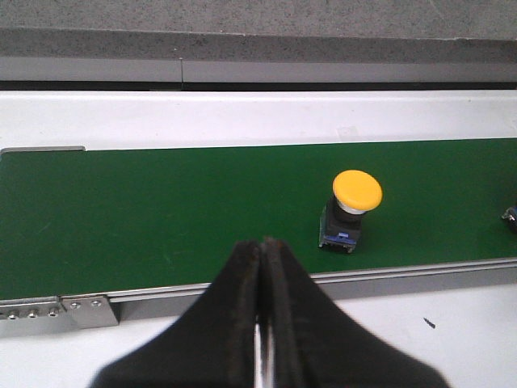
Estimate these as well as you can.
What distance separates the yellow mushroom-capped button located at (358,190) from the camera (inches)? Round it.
Maybe 12 in.
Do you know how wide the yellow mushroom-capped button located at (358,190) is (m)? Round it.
My estimate is 0.04 m.
